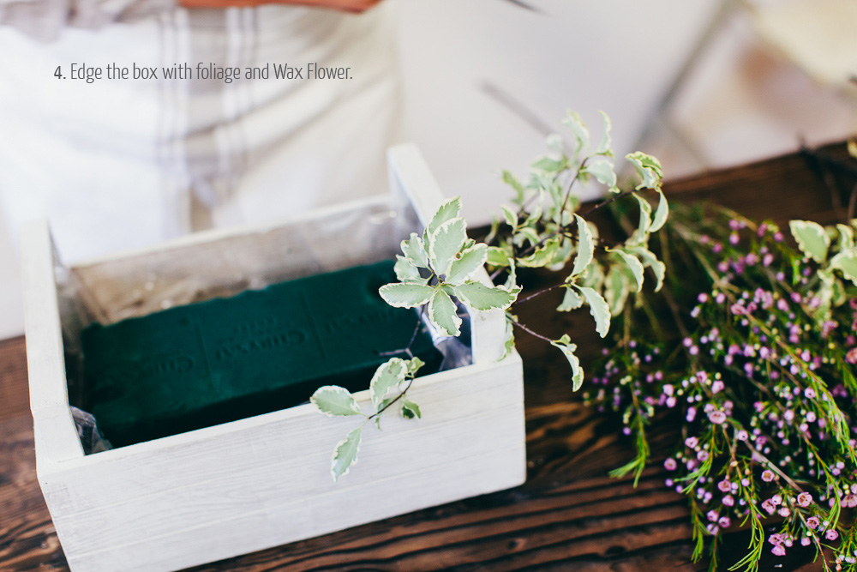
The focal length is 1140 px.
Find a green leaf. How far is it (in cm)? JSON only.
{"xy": [484, 296], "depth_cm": 64.3}
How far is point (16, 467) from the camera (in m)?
0.786
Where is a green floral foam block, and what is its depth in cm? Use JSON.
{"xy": [244, 354], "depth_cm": 74.4}
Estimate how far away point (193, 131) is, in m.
0.991
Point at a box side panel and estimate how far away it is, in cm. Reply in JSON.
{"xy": [238, 261], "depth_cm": 82.0}
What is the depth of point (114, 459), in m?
0.654
